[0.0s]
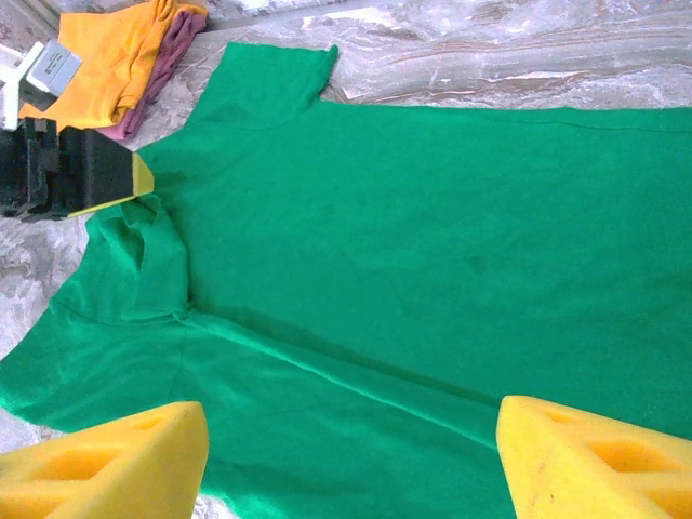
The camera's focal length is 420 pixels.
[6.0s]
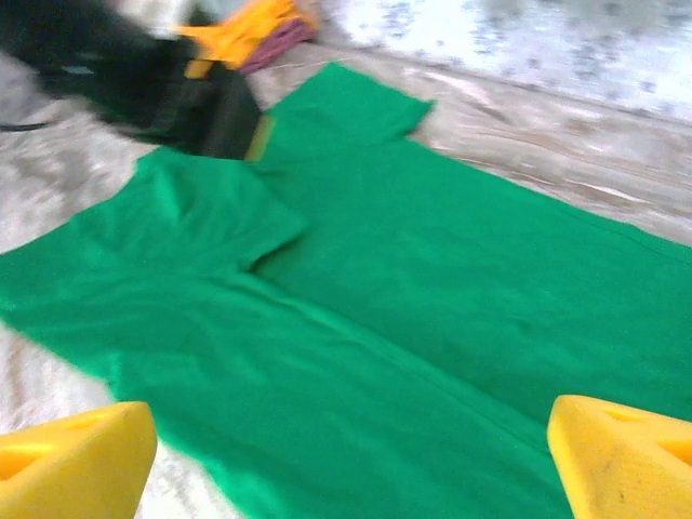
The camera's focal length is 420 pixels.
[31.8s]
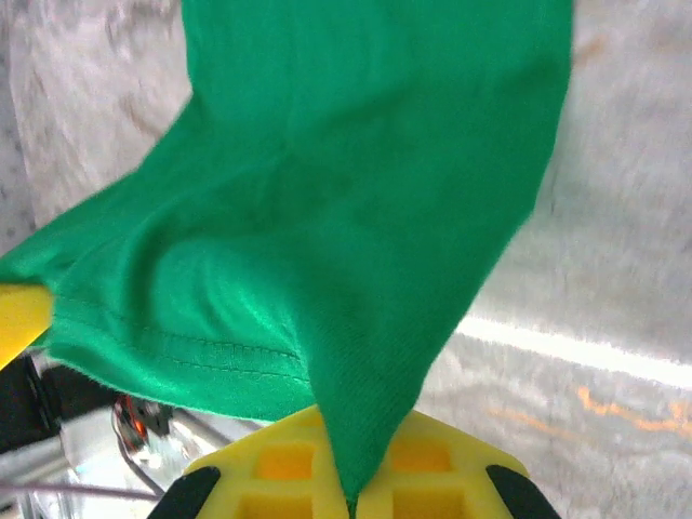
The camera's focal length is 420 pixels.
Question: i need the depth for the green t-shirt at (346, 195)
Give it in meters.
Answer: I'd say 0.18 m.

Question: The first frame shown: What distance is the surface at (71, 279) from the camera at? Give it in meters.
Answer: Close to 0.42 m.

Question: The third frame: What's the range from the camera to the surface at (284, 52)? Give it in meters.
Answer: I'd say 0.20 m.

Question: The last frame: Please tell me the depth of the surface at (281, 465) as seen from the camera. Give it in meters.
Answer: Estimated at 0.07 m.

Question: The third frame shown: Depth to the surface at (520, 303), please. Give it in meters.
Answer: Approximately 0.16 m.

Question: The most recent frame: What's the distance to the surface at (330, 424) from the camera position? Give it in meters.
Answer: I'd say 0.07 m.

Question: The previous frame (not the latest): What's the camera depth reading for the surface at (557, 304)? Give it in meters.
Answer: Close to 0.30 m.

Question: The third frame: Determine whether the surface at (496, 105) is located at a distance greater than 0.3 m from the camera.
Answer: no

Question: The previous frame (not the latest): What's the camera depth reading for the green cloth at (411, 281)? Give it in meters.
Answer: It's roughly 0.32 m from the lens.

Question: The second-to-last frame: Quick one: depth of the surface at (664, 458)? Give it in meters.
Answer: That's 0.06 m.

